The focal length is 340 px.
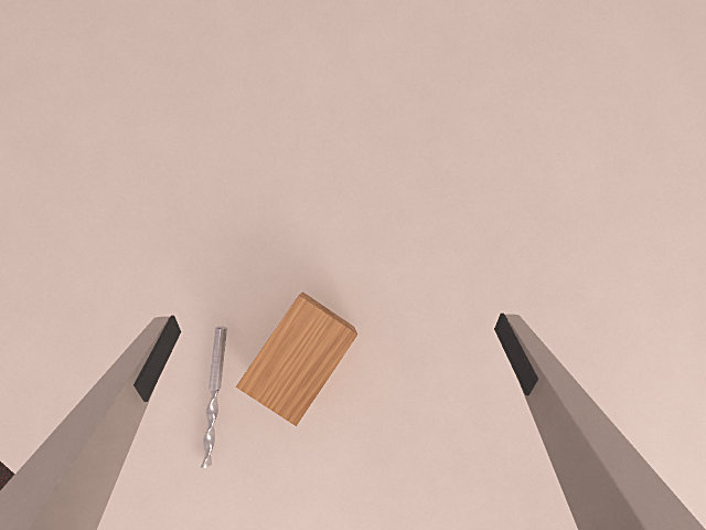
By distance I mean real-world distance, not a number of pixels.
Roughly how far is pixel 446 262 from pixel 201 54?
239 millimetres

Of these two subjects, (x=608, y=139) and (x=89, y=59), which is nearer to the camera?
(x=89, y=59)

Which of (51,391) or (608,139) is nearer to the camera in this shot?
(51,391)

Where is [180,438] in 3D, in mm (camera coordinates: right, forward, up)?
(-125, 247, -125)

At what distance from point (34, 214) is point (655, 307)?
0.474 meters

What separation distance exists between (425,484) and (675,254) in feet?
0.885

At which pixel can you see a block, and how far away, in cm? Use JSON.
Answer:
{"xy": [298, 359], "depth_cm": 22.2}

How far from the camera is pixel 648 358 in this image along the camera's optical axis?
0.273 metres

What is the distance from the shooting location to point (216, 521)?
24.8 centimetres

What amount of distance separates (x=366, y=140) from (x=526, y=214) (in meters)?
0.137

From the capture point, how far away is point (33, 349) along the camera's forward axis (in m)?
0.241

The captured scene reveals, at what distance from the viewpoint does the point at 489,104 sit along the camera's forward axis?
0.876 feet

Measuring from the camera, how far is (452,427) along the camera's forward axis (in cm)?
26.1

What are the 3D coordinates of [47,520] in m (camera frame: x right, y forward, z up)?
(-0.054, 0.061, -0.045)

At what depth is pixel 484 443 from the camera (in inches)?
10.34

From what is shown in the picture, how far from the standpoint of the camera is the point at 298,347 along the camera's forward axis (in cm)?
22.2

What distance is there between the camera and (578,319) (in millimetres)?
269
